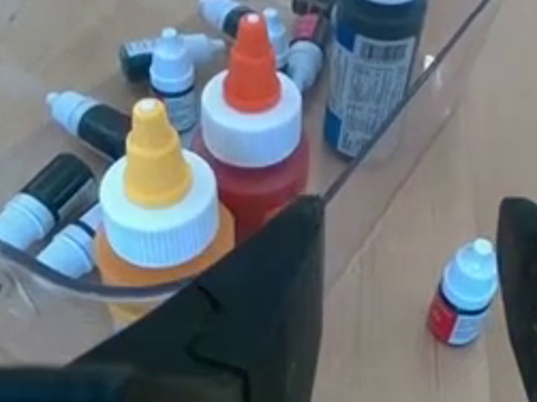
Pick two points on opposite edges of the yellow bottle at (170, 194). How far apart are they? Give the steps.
Real size ≈ 2.6 cm
Edges: (99, 190), (216, 198)
Size in pixels = √((216 − 99)² + (198 − 190)²) = 117 px
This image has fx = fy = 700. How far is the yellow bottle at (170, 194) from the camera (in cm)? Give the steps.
Distance from the camera = focal length × real size / size in pixels = 700 × 2.6 / 117 = 15.6 cm
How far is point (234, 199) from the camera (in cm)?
18.9
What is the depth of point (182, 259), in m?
0.158
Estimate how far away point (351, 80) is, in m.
0.276
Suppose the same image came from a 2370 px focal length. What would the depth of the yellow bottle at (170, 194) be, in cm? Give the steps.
Distance from the camera = focal length × real size / size in pixels = 2370 × 2.6 / 117 = 52.7 cm
